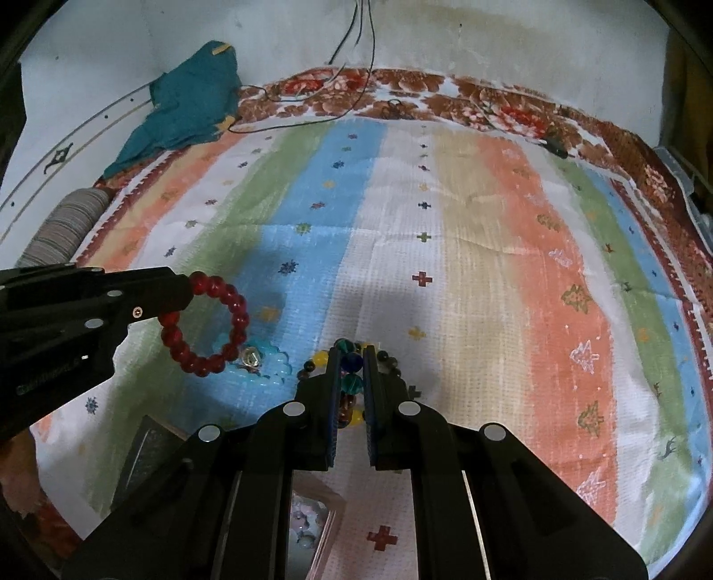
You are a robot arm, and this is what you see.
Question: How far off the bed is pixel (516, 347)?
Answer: 0.00 m

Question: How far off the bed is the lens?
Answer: 0.21 m

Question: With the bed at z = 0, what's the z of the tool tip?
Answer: 0.09 m

